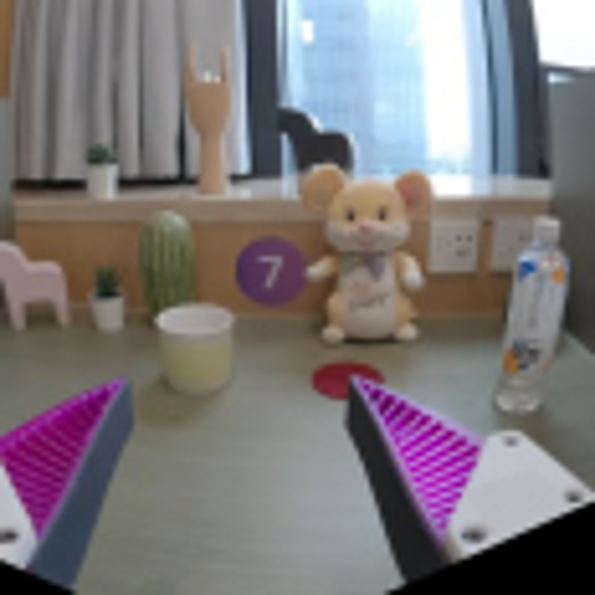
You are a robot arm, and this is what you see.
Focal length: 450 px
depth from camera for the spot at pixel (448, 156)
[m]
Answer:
1.314 m
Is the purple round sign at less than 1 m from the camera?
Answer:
yes
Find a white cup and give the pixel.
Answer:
(197, 351)
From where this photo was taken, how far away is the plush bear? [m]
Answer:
0.632 m
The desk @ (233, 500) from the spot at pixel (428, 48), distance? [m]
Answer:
1.331 m
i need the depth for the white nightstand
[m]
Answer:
white nightstand not found
